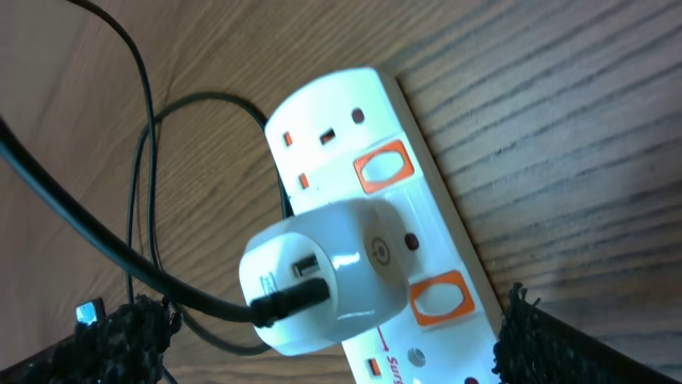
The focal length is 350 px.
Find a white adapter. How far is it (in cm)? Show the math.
Location: (330, 244)
Edge pixels: (302, 214), (346, 338)
Apparent size = √((346 - 302)² + (338 - 214)²) = 132 px
True size ≈ 4.5 cm
Depth = focal length × true size / apparent size = 350 × 4.5 / 132 = 11.9 cm
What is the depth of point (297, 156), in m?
0.165
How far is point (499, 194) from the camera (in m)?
0.136
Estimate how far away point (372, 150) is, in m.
0.142
